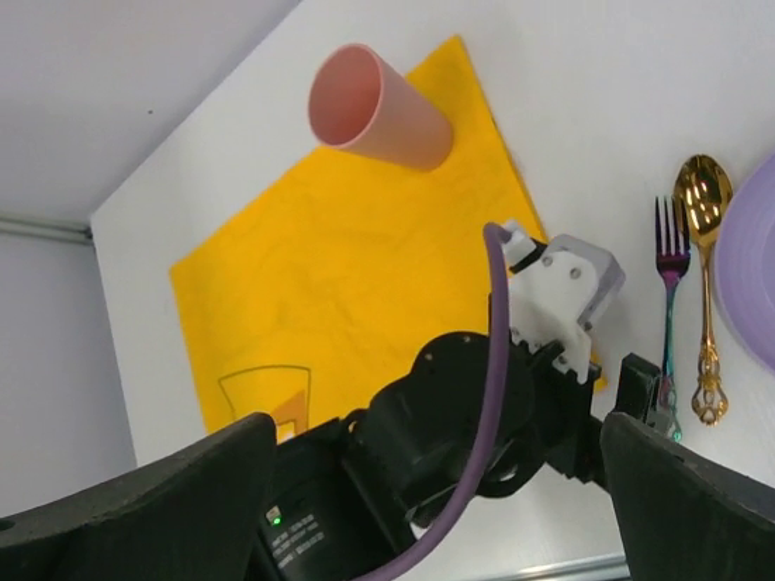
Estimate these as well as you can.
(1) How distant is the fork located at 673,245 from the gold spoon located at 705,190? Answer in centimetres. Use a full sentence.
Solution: The gold spoon located at 705,190 and the fork located at 673,245 sit about 4.9 cm from each other.
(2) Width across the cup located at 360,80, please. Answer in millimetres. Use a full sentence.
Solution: Edge to edge, the cup located at 360,80 spans 78 mm.
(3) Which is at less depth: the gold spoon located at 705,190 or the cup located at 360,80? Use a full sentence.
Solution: The gold spoon located at 705,190 and the cup located at 360,80 differ in depth, and the closer of them is the gold spoon.
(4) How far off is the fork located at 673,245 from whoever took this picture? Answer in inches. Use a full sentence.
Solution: The fork located at 673,245 has a depth from the camera of 17.2 in.
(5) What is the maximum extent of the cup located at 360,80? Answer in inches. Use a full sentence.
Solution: Taking its longest dimension, the cup located at 360,80 measures about 5.3 in.
